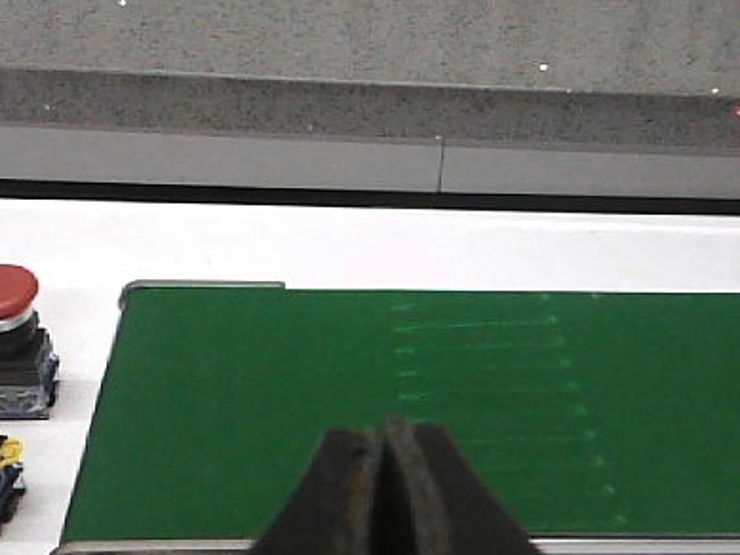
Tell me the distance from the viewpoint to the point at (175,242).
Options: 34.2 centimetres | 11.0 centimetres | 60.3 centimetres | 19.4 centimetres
60.3 centimetres

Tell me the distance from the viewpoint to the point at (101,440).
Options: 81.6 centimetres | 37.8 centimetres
37.8 centimetres

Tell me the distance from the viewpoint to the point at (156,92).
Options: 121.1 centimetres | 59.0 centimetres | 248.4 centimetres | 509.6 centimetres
59.0 centimetres

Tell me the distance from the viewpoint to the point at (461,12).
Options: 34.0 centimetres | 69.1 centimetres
69.1 centimetres

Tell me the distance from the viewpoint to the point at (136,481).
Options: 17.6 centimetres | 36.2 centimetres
36.2 centimetres

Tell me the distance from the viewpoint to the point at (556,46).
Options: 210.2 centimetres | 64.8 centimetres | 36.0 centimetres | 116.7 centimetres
64.8 centimetres

